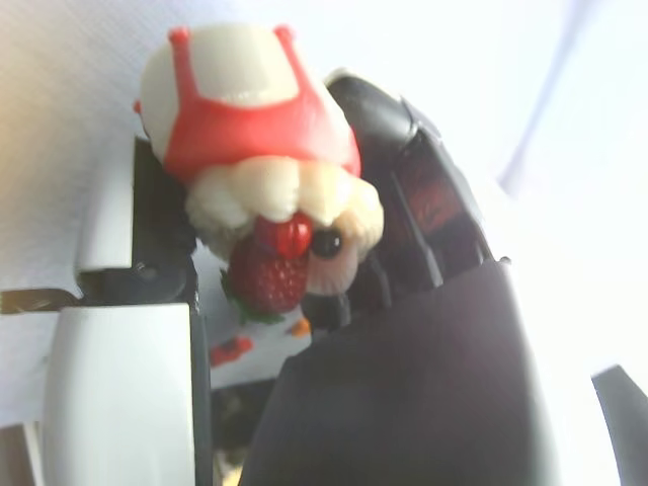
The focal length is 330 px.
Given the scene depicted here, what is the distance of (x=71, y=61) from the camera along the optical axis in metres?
0.11

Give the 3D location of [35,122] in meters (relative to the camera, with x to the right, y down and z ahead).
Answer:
(-0.115, -0.050, 0.120)

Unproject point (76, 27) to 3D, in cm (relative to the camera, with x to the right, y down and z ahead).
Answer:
(-8.7, -7.4, 10.4)

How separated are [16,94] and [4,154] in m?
0.03

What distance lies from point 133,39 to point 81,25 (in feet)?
0.05

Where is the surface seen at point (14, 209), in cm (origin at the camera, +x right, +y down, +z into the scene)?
(-14.5, -2.2, 14.2)

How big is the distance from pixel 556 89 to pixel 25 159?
374mm

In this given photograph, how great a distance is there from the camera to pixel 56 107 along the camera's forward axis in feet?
0.39

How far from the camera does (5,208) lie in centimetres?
13.9

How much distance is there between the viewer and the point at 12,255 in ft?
0.53

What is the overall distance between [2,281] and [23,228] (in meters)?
0.04

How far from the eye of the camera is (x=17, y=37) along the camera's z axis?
9.8 cm

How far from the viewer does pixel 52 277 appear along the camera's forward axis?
0.614ft

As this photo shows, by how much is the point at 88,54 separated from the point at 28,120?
0.113 ft

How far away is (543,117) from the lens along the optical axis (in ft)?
1.08

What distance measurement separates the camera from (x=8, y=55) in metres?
0.10

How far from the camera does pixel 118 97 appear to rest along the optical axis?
0.13 meters
